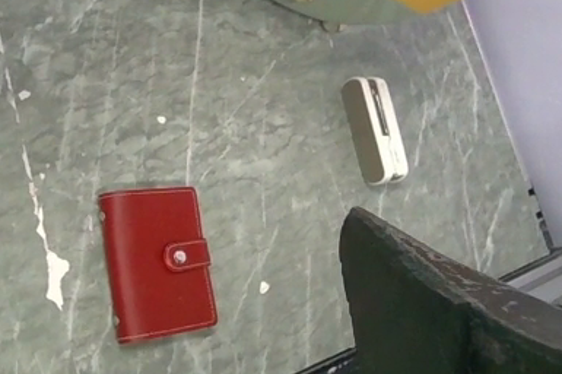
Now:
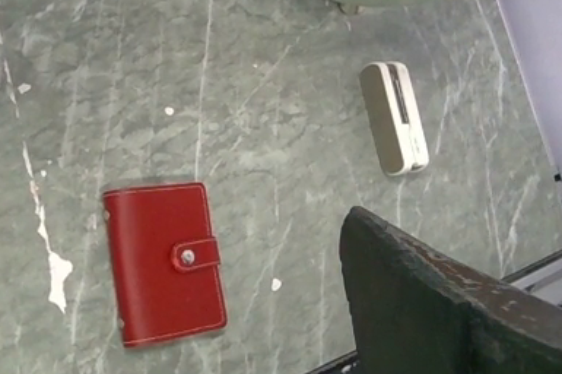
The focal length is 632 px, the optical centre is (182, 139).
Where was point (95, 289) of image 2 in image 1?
[91, 288]
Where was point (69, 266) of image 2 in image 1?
[66, 265]
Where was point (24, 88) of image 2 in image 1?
[24, 95]
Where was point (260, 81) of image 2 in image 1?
[247, 93]
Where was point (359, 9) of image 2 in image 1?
[341, 27]
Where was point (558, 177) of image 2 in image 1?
[531, 191]
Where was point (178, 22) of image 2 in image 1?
[170, 36]
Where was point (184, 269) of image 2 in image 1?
[176, 269]
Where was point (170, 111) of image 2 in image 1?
[162, 120]
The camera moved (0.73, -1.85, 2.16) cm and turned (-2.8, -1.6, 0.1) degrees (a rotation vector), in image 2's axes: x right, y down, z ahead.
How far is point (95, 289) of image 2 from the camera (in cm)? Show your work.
In image 1: (91, 288)
Lens distortion: small
Corrected for the turn = (91, 288) rotated by (2.8, 1.6, -0.1) degrees = (110, 255)
Parallax in y = 255 - 289 = -34 px
Pixels from centre = 255 - 139 = 116 px
Depth = (focal length × move down - pixels from centre × move ahead) / parallax = (632 × (-1.85) - 116 × 2.16) / (-34) = (-1169.2 - 250.56) / (-34) = -1419.76 / (-34) = 41.8 cm
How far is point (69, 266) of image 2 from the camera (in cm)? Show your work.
In image 1: (66, 265)
Lens distortion: small
Corrected for the turn = (66, 265) rotated by (2.8, 1.6, -0.1) degrees = (85, 233)
Parallax in y = 233 - 266 = -33 px
Pixels from centre = 233 - 139 = 94 px
Depth = (focal length × move down - pixels from centre × move ahead) / parallax = (632 × (-1.85) - 94 × 2.16) / (-33) = (-1169.2 - 203.04) / (-33) = -1372.24 / (-33) = 41.6 cm
